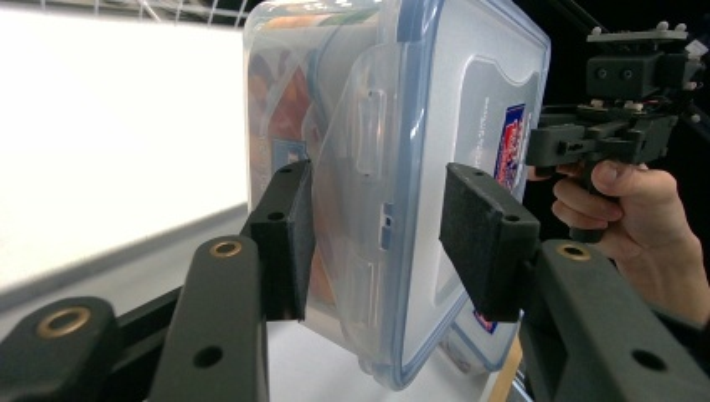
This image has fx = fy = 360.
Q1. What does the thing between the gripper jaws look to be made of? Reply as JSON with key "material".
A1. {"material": "plastic"}

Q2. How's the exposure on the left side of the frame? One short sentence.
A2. The upper left is very bright and looks blown out to white.

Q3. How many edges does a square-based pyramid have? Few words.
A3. Eight edges

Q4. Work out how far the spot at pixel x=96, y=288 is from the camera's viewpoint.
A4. 0.291 m

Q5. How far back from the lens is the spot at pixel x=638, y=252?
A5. 0.288 m

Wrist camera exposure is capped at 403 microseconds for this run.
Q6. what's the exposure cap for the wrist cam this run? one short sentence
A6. The exposure cap is 403 microseconds.

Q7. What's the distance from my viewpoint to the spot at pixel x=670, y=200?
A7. 0.257 m

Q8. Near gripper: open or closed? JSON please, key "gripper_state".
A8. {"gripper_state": "open"}

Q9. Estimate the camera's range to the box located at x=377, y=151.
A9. 0.114 m

